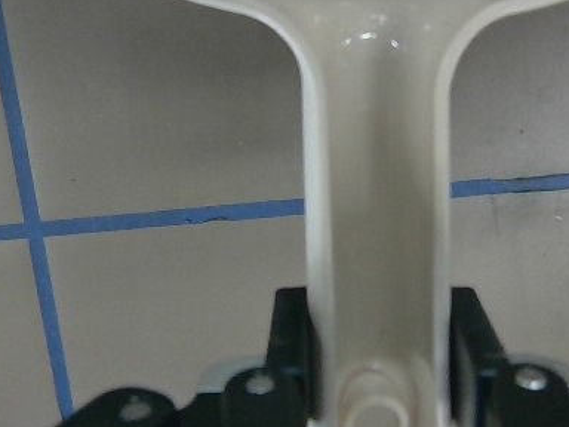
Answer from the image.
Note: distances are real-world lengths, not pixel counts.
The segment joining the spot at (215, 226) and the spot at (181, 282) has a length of 4.2 centimeters.
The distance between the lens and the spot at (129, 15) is 39.5 centimeters.
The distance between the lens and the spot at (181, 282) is 43.5 centimeters.
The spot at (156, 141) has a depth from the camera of 41.3 centimeters.
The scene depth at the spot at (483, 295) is 42.4 centimeters.
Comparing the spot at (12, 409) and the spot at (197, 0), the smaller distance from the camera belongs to the spot at (197, 0).
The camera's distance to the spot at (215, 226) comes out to 42.4 centimeters.
